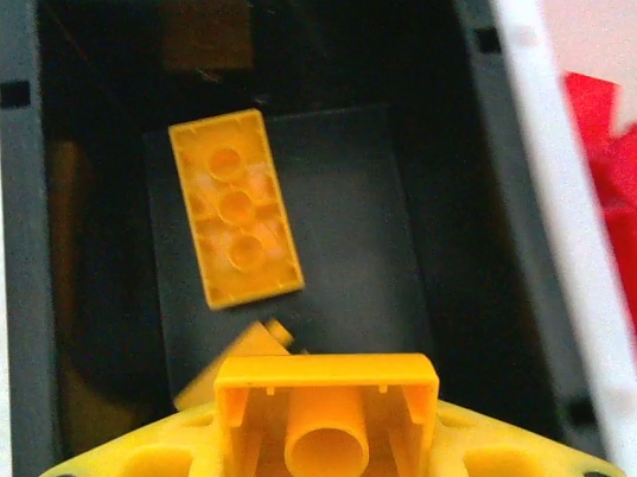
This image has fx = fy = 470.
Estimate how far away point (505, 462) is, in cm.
6.9
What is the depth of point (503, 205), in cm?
10.7
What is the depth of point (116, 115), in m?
0.149
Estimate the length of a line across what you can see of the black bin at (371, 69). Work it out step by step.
True size ≈ 11.6 cm
Opposite edges: (4, 226), (534, 196)
Size in the image = √((534 - 4)² + (226 - 196)²) = 531 px
